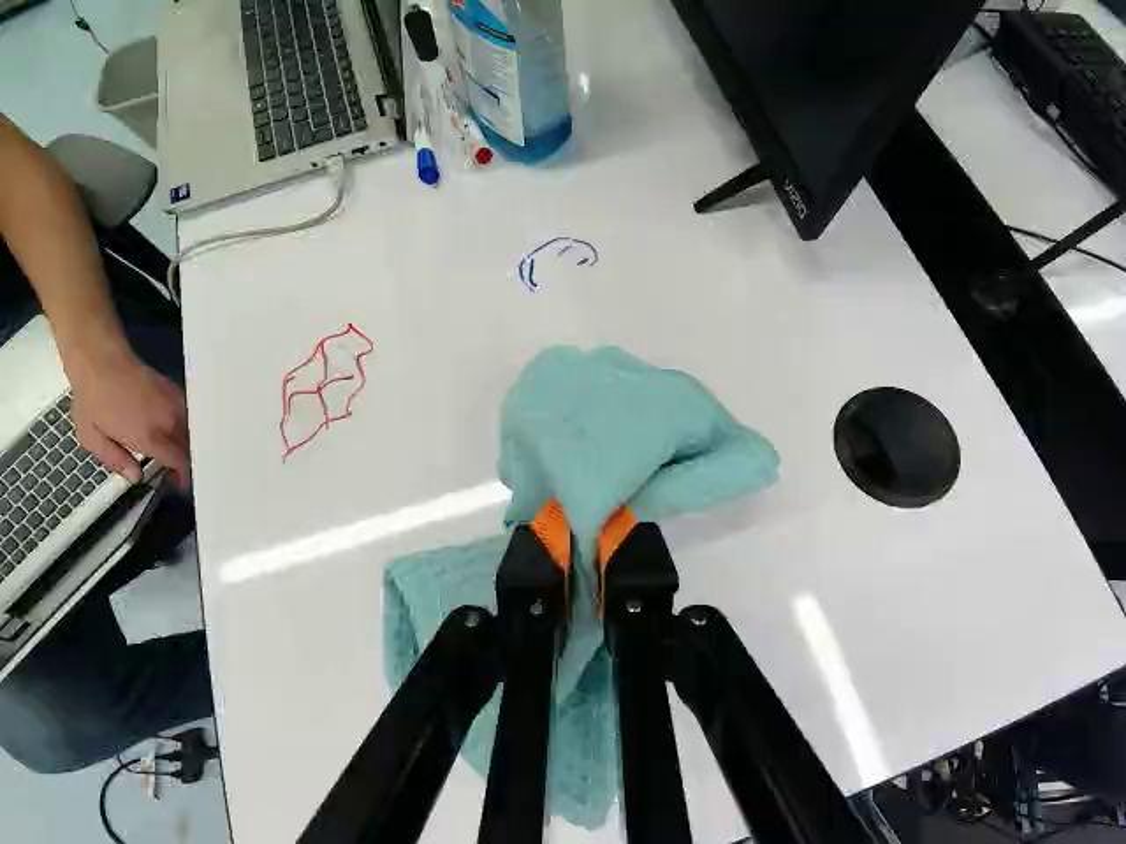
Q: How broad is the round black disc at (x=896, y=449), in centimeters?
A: Approximately 9.2 cm
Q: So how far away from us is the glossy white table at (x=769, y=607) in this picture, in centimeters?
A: Approximately 27.7 cm
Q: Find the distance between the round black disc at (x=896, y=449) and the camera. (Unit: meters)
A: Approximately 0.303 m
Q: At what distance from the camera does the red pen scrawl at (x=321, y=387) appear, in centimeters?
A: Approximately 32.9 cm
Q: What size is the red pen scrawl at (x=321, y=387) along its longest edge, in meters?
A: Approximately 0.099 m
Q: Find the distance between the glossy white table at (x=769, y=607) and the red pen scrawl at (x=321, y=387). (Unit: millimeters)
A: Approximately 366 mm
